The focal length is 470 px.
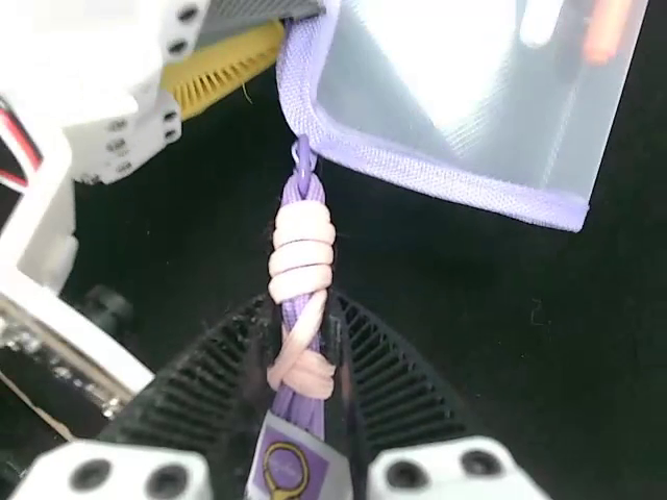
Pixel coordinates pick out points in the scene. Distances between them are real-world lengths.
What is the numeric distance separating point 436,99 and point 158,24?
0.438 ft

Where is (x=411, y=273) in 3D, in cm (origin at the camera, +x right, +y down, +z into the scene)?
(4.2, 1.5, 23.8)

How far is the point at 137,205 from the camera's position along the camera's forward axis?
0.732ft

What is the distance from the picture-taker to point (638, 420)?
0.264 m

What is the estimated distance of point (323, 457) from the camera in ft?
0.382

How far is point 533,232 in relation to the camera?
23.5 cm

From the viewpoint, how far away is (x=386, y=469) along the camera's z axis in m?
0.076

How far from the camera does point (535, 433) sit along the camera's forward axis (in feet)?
0.865

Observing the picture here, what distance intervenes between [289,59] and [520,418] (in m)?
0.220

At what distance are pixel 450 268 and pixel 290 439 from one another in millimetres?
143

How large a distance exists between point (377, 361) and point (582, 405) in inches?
8.31

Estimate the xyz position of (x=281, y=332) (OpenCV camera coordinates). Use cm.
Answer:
(-1.3, 2.5, 13.0)

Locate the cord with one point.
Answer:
(301,250)

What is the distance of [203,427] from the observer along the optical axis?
88 mm

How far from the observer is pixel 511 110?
21.9cm
